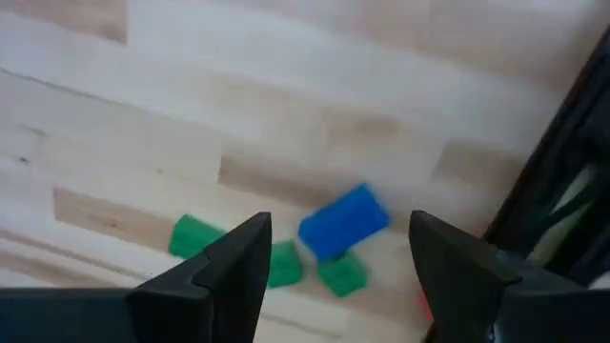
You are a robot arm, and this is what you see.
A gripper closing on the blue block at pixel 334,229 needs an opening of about 3.5 cm.
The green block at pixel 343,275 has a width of 3.5 cm.
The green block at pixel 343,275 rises 1.6 cm from the table.
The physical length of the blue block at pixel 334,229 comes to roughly 6.3 cm.
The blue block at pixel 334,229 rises 2.1 cm from the table.
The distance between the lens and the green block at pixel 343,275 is 25.2 cm.
